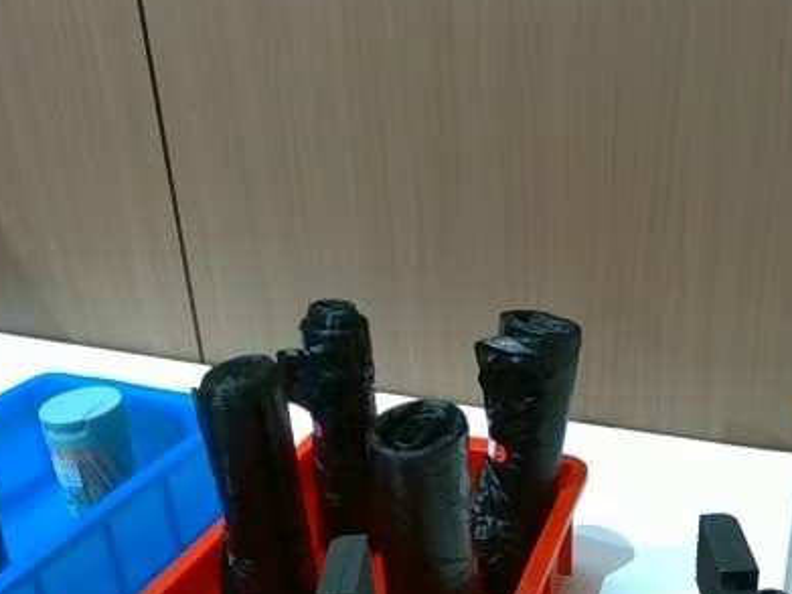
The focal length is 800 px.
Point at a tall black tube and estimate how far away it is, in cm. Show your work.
Location: (270, 576)
Endpoints: (221, 499), (301, 488)
Size in pixels = √((301 - 221)² + (499 - 488)²) = 81 px
Physical size ≈ 3.7 cm
Depth = focal length · physical size / size in pixels = 800 · 3.7 / 81 = 36.5 cm
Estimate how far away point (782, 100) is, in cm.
51.9
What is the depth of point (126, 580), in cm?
46.2
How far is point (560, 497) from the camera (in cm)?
44.1
